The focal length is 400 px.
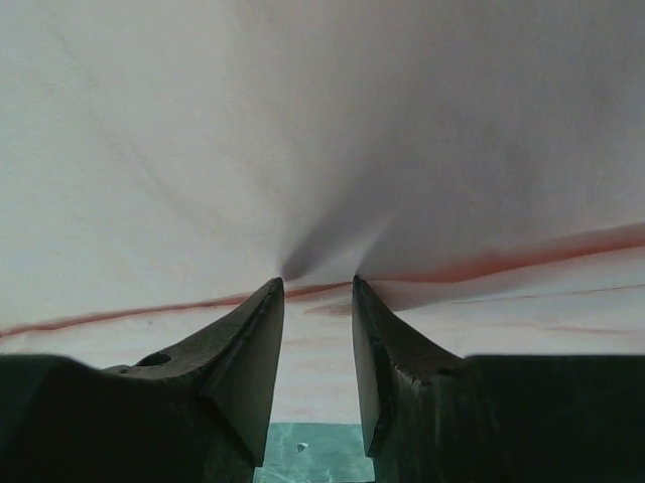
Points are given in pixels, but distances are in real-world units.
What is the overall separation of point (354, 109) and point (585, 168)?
63mm

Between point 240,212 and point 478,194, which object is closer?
point 478,194

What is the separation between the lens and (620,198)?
0.355 feet

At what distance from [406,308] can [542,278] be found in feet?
0.161

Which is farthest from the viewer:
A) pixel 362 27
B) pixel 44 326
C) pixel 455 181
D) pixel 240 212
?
pixel 44 326

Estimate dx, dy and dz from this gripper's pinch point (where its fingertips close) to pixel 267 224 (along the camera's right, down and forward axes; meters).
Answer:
(-0.017, -0.024, -0.010)

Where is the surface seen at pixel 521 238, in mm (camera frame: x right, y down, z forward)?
(60, 0, 124)

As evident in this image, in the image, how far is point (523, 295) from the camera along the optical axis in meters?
0.138

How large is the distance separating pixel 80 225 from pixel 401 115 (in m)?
0.135

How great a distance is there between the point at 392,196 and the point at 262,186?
0.042 meters

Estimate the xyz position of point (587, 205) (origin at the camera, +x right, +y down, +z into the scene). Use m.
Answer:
(0.073, -0.010, 0.112)

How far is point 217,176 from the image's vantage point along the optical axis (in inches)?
5.08

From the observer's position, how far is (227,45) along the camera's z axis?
10.0cm

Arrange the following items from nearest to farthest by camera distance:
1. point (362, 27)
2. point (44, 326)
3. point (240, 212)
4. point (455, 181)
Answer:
point (362, 27) < point (455, 181) < point (240, 212) < point (44, 326)

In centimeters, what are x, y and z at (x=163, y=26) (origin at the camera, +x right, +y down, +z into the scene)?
(-4.2, -5.4, 9.9)

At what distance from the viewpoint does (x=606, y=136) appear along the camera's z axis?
9.8 cm

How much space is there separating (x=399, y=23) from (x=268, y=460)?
33.0 cm

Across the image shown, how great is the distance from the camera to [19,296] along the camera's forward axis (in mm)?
208

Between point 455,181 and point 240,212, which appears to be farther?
point 240,212

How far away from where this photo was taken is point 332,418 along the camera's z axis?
0.240 m

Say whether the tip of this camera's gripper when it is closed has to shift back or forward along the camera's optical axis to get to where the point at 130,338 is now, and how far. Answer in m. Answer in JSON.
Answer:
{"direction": "forward", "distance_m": 0.064}

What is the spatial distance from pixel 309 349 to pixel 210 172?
10.1 cm

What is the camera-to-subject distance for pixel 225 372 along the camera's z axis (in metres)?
0.074

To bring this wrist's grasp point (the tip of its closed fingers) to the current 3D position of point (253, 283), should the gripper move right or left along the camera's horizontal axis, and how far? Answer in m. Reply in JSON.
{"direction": "left", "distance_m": 0.026}

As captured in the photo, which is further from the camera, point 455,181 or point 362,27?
point 455,181

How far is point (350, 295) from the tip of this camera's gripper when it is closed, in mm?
15

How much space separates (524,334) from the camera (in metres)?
0.154
